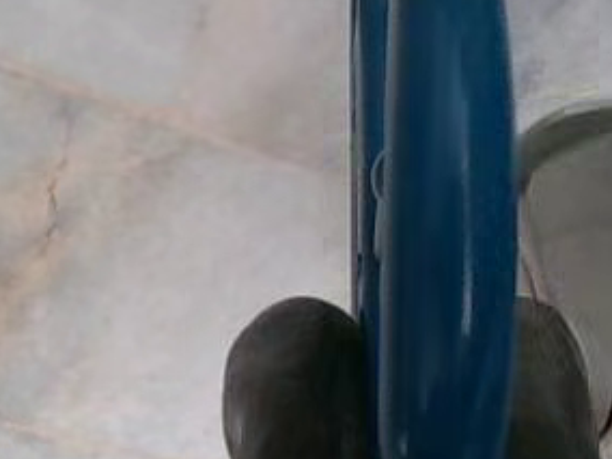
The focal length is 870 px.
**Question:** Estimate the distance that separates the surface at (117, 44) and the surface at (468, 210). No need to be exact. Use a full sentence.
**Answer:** The distance from the surface at (117, 44) to the surface at (468, 210) is 56 cm.

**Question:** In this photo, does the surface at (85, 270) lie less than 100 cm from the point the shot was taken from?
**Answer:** Yes.

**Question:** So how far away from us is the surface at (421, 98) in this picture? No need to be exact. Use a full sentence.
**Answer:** The z-distance from the camera to the surface at (421, 98) is 6 cm.

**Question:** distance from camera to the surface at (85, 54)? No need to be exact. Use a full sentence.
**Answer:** From the lens, the surface at (85, 54) is about 59 cm away.

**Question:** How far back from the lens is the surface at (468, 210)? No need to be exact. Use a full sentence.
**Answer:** The depth of the surface at (468, 210) is 6 cm.

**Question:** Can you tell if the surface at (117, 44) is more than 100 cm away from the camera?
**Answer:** No.

